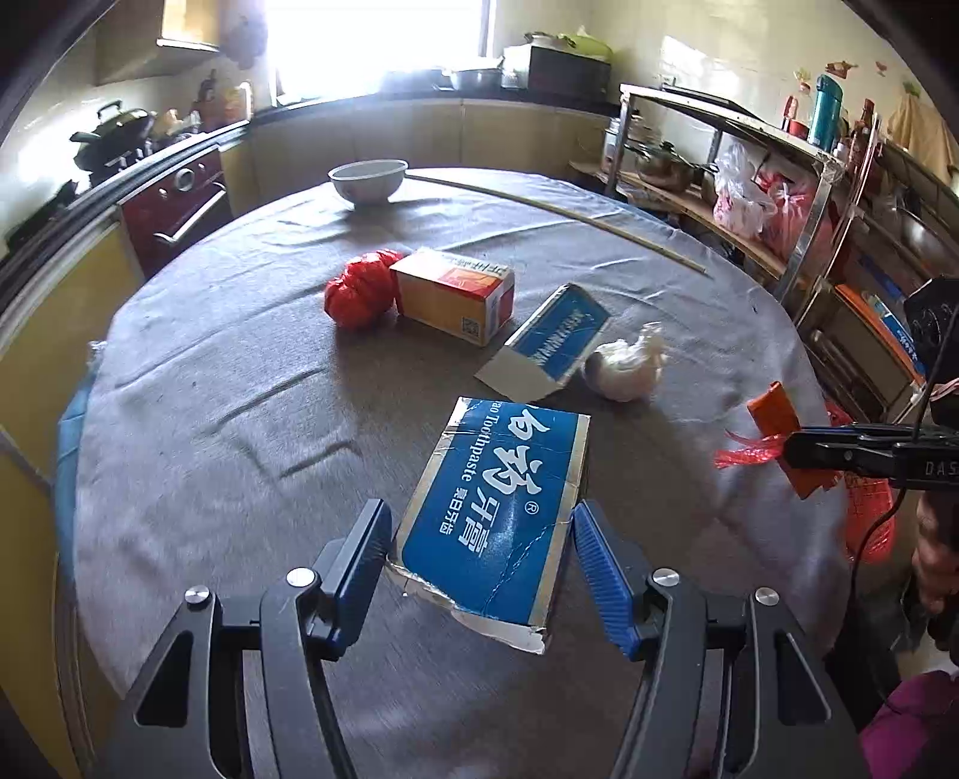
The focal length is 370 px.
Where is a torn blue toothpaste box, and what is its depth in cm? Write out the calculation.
Position in the image: (498, 498)
Opposite edges: (410, 501), (567, 535)
Apparent size = √((567 − 410)² + (535 − 501)²) = 161 px
Physical size ≈ 5.4 cm
Distance = focal length × physical size ÷ apparent size = 370 × 5.4 ÷ 161 = 12.4 cm
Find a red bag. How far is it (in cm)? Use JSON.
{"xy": [360, 294], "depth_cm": 25.3}
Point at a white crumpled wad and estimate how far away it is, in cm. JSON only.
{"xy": [627, 372], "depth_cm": 21.8}
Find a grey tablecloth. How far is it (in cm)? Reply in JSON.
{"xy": [240, 372], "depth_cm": 24.1}
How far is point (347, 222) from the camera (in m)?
0.422
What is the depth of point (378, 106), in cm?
101.4
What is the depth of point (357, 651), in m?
0.136
